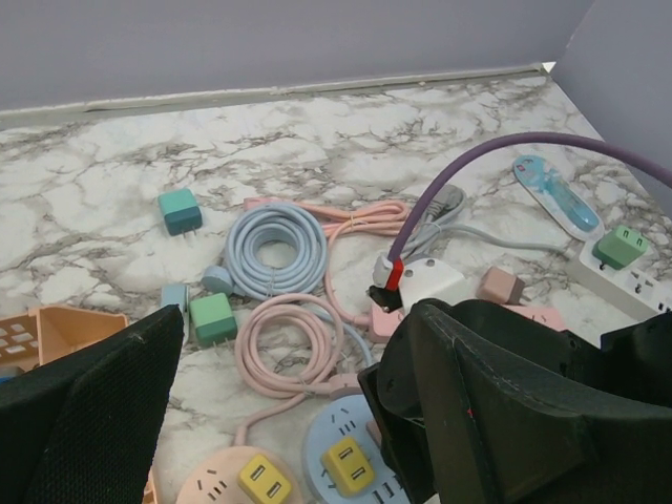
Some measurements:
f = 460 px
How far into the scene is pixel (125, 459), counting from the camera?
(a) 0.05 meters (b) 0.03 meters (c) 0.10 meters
c

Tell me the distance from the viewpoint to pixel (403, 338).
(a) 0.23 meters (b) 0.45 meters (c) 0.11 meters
a

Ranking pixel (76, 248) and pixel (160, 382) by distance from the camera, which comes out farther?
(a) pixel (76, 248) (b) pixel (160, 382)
a

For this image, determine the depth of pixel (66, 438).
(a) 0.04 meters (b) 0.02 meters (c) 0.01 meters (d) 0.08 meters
d

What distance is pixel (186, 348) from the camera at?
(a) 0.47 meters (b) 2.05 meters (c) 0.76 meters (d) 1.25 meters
a

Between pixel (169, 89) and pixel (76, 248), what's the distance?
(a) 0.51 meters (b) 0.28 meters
b

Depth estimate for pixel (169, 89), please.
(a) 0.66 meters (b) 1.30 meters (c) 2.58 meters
a

